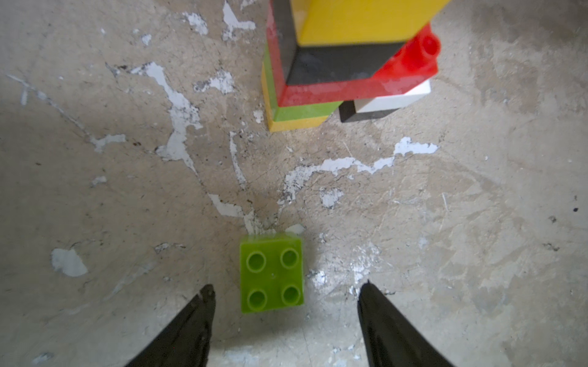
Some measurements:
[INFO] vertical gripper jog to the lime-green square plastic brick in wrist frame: Up 0.4 centimetres.
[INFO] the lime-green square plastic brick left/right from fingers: Left 1.0 centimetres.
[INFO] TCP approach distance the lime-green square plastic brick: 0.9 centimetres.
